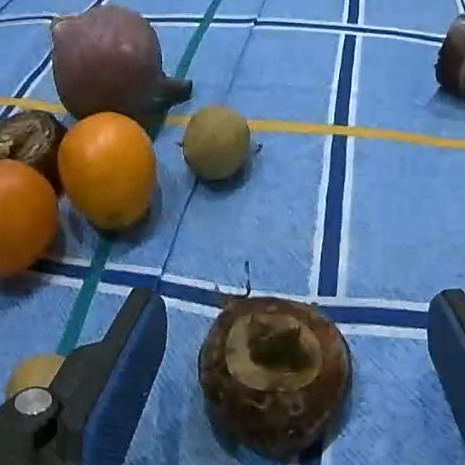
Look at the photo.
How wide is the small yellow fruit @ (214, 142), so I know how far to open the claw?
Answer: about 0.9 in
